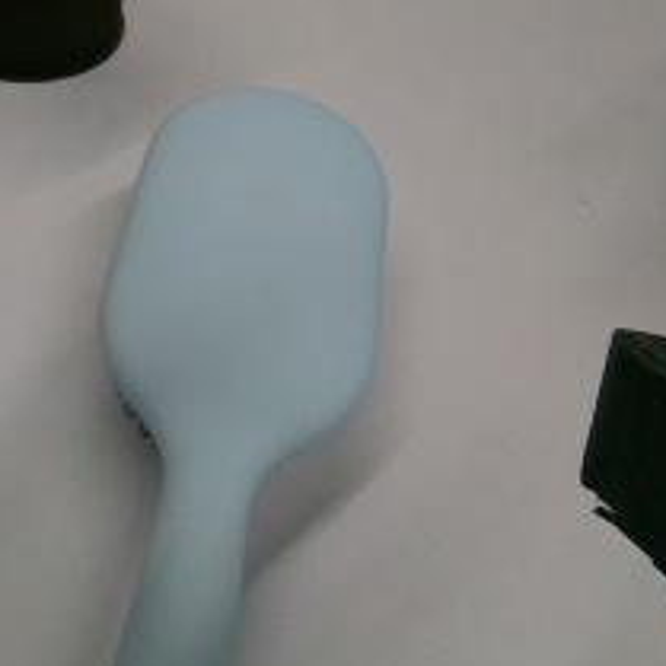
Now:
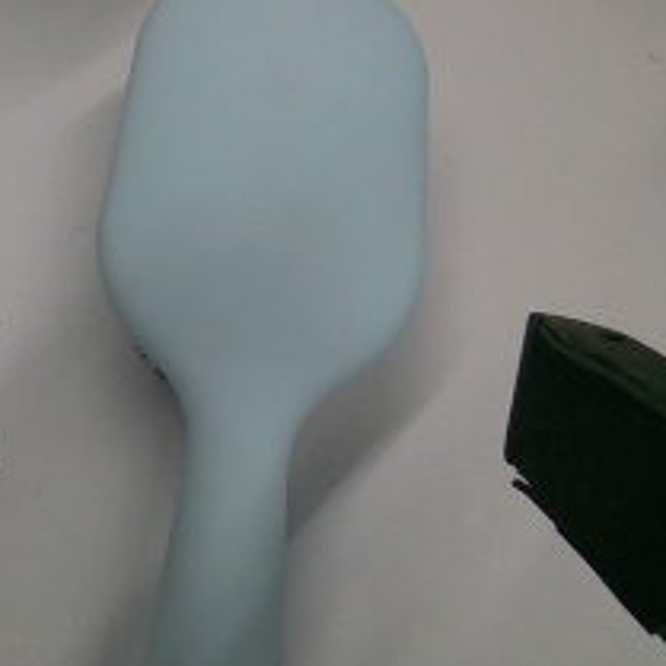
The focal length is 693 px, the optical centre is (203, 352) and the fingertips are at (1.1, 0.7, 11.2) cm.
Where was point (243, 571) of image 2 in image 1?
[204, 605]
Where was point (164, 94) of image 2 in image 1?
[169, 192]
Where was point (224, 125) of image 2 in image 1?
[217, 223]
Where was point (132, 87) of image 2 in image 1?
[141, 183]
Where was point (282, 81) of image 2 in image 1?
[266, 191]
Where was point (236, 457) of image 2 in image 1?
[205, 504]
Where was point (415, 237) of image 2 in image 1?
[370, 327]
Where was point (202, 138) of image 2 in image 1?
[197, 231]
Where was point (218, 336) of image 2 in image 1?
[198, 397]
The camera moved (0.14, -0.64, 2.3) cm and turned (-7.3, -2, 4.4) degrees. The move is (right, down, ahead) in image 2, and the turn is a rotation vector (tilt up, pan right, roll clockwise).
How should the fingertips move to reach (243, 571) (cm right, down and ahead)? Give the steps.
In image 1: (204, 605)
Lens distortion: small
Corrected for the turn = (204, 605) rotated by (7.3, 2, -4.4) degrees = (243, 507)
Disparity in y = 507 - 571 = -64 px
Pixels from centre = 507 - 352 = 155 px
Depth = (focal length * move down - pixels from centre * move ahead) / disparity = (693 * (-0.64) - 155 * 2.3) / (-64) = (-443.52 - 356.5) / (-64) = -800.02 / (-64) = 12.5 cm
Right of the camera = (x - centre x) * depth / focal length = (243 - 203) * 12.5 / 693 = 0.7 cm
Down from the camera = (y - centre y) * depth / focal length = (571 - 352) * 12.5 / 693 = 4.0 cm
From the fingertips = (right, down, depth) - fingertips = (0.7, 4.0, 12.5) - (1.1, 0.7, 11.2) = (-0.4, 3.3, 1.3) cm
Between the fingers? no
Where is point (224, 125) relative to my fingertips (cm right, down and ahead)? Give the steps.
In image 1: (217, 223)
Lens distortion: small
Corrected for the turn = (217, 223) rotated by (7.3, 2, -4.4) degrees = (228, 127)
Disparity in x = 228 - 224 = 4 px, too small to triangulate
Depth by eye ≈ 15.2 cm
Right of the camera = (x - centre x) * depth / focal length = (224 - 203) * 15.2 / 693 = 0.5 cm
Down from the camera = (y - centre y) * depth / focal length = (125 - 352) * 15.2 / 693 = -5.0 cm
From the fingertips = (right, down, depth) - fingertips = (0.5, -5.0, 15.2) - (1.1, 0.7, 11.2) = (-0.6, -5.7, 4.0) cm
Between the fingers? no
